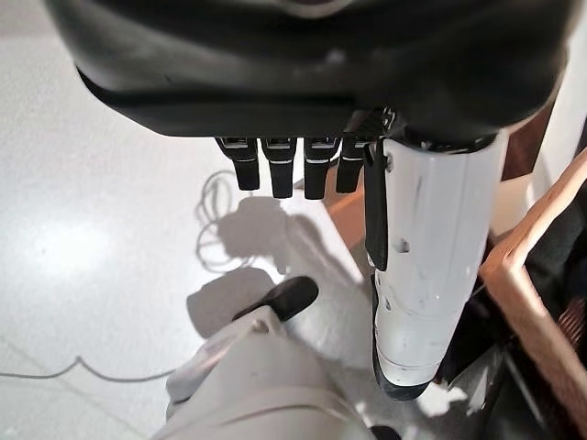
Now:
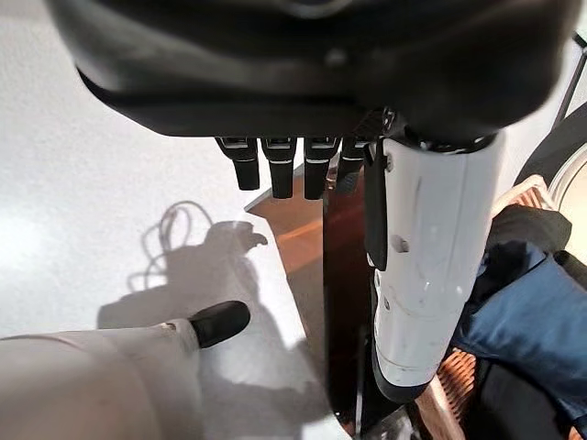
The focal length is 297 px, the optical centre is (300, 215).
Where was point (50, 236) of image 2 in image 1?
[127, 243]
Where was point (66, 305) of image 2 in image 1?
[156, 301]
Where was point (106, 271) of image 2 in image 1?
[182, 266]
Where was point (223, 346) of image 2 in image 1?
[298, 316]
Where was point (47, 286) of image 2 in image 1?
[136, 287]
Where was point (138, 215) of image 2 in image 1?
[197, 210]
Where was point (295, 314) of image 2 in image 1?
[360, 280]
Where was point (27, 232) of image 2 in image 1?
[107, 242]
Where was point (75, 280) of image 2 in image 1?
[158, 278]
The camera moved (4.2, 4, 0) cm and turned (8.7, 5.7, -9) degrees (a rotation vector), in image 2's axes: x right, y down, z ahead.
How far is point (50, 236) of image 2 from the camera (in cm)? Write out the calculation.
Match in image 1: (127, 243)
Lens distortion: small
Without the rotation = (127, 243) rotated by (-8.7, -5.7, 9) degrees = (75, 260)
Parallax in x = 75 - 50 = 25 px
Pixels from centre = 75 - 300 = -225 px
Depth = (focal length * move right - pixels from centre * move ahead) / parallax = (297 * 4.2 - (-225) * 0) / 25 = (1247.4 - 0) / 25 = 1247.4 / 25 = 49.9 cm
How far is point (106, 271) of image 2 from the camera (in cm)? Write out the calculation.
Match in image 1: (182, 266)
Lens distortion: small
Without the rotation = (182, 266) rotated by (-8.7, -5.7, 9) degrees = (130, 294)
Parallax in x = 130 - 106 = 24 px
Pixels from centre = 130 - 300 = -170 px
Depth = (focal length * move right - pixels from centre * move ahead) / parallax = (297 * 4.2 - (-170) * 0) / 24 = (1247.4 - 0) / 24 = 1247.4 / 24 = 52.0 cm
